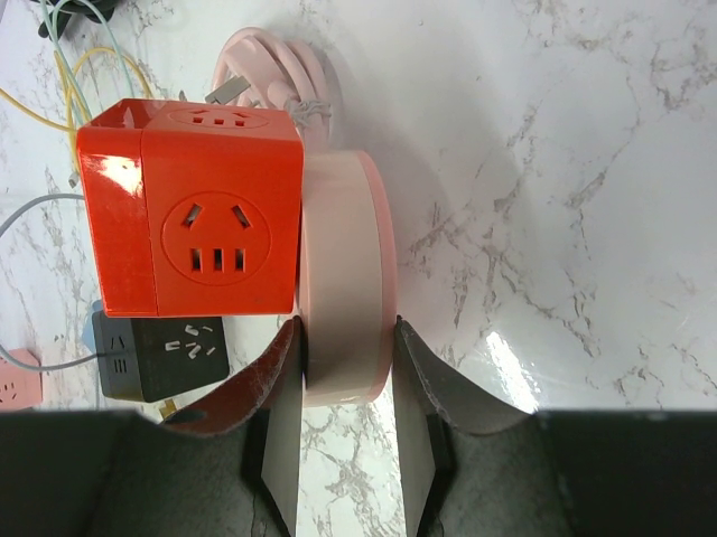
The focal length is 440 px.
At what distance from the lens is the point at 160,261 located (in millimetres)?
133

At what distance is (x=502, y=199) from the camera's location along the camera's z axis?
0.568 ft

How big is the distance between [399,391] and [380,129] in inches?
5.86

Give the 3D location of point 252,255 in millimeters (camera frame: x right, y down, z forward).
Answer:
(-32, -4, 136)

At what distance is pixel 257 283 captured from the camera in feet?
0.458

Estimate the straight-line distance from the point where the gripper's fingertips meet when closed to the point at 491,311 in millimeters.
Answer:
65

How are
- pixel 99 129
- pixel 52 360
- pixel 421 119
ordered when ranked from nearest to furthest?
1. pixel 99 129
2. pixel 421 119
3. pixel 52 360

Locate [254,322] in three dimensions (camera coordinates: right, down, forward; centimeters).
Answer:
(-6.4, 3.3, 27.4)

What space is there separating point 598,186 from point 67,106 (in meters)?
0.455

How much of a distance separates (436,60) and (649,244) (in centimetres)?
11.0

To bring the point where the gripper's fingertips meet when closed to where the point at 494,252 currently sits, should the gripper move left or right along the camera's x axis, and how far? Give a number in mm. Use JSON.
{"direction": "right", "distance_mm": 57}

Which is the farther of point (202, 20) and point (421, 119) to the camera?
point (202, 20)

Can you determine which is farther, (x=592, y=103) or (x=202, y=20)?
(x=202, y=20)

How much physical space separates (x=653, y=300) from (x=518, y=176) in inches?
2.51

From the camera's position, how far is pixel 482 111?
0.574 ft

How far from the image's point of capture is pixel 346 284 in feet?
0.438

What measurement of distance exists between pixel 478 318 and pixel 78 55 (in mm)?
442

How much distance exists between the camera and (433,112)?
18.8 centimetres

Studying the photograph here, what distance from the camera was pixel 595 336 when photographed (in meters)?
0.156

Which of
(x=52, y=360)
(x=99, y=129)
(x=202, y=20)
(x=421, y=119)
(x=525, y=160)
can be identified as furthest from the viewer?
(x=52, y=360)

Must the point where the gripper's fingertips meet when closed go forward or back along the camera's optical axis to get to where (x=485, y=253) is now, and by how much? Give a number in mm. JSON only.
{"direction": "forward", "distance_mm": 30}

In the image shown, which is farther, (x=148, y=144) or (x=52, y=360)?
(x=52, y=360)

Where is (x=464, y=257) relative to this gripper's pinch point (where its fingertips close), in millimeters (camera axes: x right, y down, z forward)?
(47, -26, 36)

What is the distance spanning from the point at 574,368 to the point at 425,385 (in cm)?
10.0

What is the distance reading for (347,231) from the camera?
134 mm

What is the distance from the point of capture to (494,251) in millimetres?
176

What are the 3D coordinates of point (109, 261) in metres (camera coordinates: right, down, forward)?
(-0.075, -0.003, 0.131)
